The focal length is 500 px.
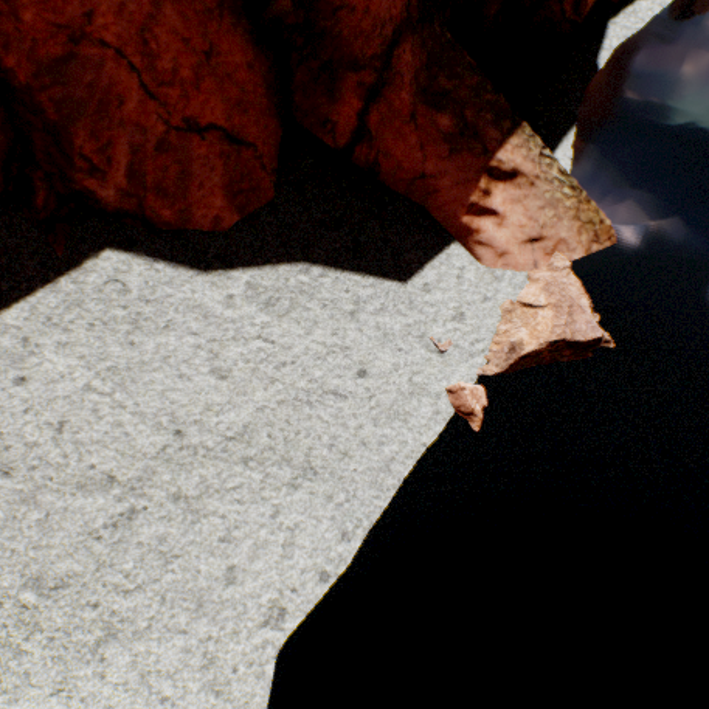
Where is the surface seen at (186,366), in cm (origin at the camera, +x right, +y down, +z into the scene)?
(-261, 20, 790)

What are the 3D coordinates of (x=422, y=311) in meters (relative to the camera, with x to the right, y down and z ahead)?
(1.32, -0.82, 9.42)

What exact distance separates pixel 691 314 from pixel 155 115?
1069cm

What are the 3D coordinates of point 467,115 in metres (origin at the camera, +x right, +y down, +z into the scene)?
(2.53, -5.28, 10.92)

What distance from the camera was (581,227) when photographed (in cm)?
1090

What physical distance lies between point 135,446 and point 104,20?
6738 mm

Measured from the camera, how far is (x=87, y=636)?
20.2 feet

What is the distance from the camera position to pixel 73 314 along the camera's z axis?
309 inches

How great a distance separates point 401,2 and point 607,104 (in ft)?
26.0

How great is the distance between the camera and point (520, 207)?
10681mm

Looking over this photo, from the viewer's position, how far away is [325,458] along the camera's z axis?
309 inches

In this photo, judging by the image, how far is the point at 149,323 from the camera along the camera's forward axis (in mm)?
8034

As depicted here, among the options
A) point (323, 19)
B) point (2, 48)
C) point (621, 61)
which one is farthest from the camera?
point (621, 61)

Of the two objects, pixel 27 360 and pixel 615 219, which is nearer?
pixel 27 360

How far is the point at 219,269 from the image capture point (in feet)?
28.5

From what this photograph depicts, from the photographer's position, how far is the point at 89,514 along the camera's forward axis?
6.79 m

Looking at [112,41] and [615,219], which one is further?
[615,219]

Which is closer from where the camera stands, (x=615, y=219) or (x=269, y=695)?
(x=269, y=695)

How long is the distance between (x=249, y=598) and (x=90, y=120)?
25.5ft

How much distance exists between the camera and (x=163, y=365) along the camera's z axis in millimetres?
7828

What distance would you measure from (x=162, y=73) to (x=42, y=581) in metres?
8.00

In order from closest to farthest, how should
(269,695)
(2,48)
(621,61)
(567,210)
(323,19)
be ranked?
(269,695) < (2,48) < (323,19) < (567,210) < (621,61)

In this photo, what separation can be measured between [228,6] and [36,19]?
348 cm
